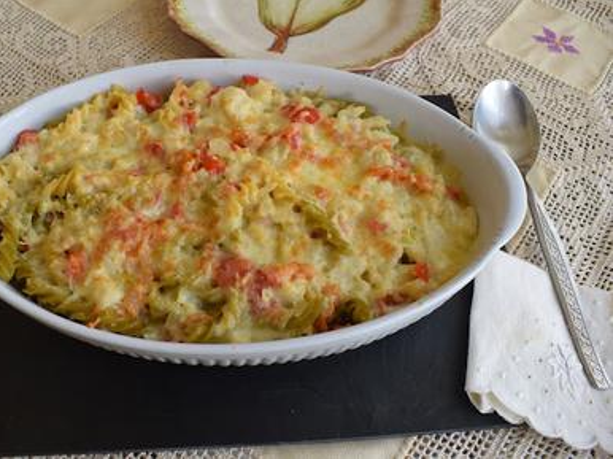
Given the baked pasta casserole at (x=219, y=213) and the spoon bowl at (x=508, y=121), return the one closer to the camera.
baked pasta casserole
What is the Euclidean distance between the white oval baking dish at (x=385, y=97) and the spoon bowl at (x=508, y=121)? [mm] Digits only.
103
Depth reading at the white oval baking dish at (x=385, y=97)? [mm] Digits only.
649
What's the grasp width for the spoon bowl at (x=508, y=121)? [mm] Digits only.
36
